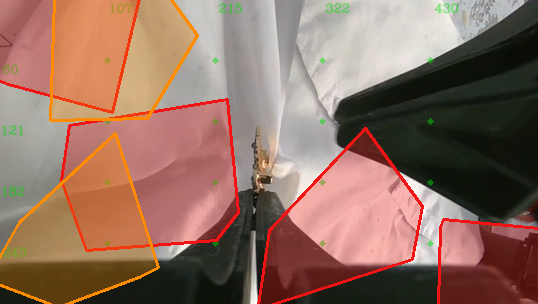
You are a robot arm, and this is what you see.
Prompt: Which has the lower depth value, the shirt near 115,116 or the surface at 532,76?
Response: the surface at 532,76

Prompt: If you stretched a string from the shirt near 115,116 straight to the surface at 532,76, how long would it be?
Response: 0.154 m

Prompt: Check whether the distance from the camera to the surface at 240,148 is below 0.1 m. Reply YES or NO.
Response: NO

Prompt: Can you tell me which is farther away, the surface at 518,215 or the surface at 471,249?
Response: the surface at 471,249

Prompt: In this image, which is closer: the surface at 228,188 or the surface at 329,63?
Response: the surface at 228,188

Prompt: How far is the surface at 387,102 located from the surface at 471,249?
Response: 0.409 m

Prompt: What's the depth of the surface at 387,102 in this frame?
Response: 0.160 m

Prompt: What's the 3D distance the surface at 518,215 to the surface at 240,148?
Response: 0.128 m

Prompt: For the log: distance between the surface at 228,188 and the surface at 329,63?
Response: 0.117 m

